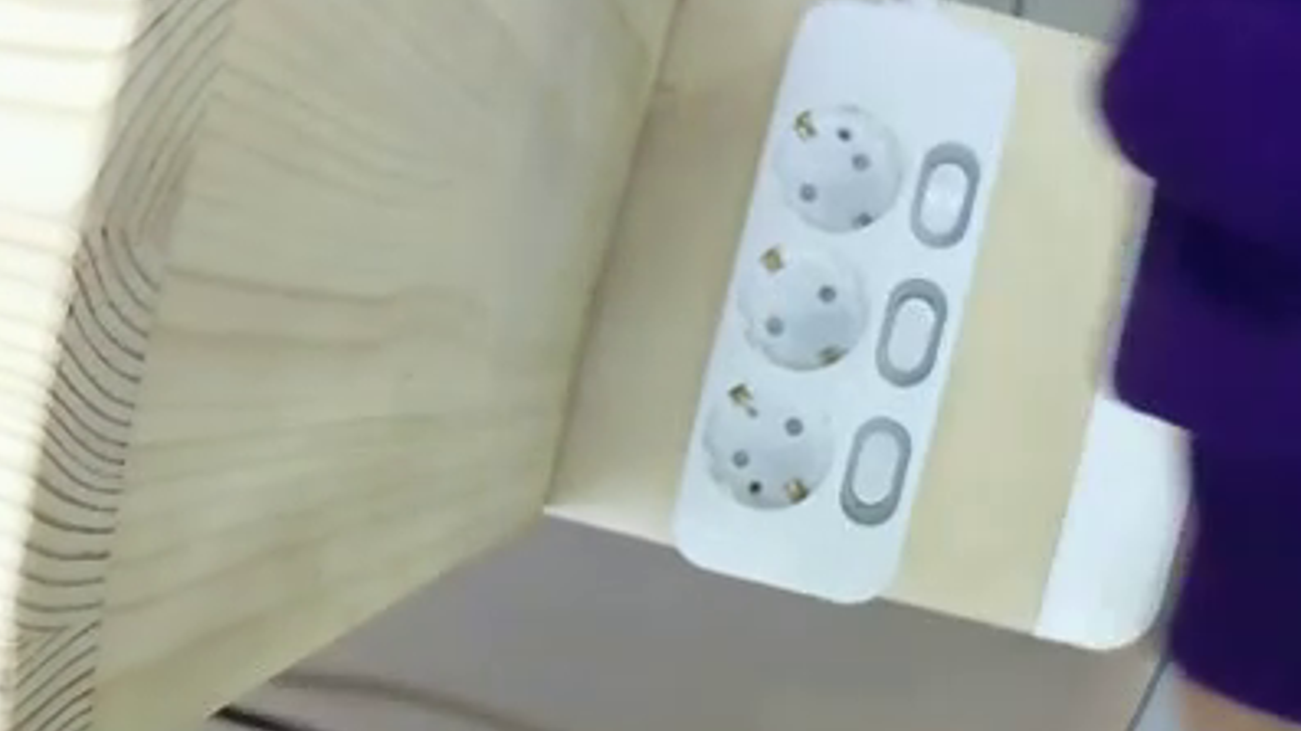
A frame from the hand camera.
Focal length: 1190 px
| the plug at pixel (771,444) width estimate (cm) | 3.7 |
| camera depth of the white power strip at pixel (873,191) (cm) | 34.0 |
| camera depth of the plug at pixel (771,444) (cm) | 34.6 |
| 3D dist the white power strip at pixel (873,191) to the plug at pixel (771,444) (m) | 0.080 |
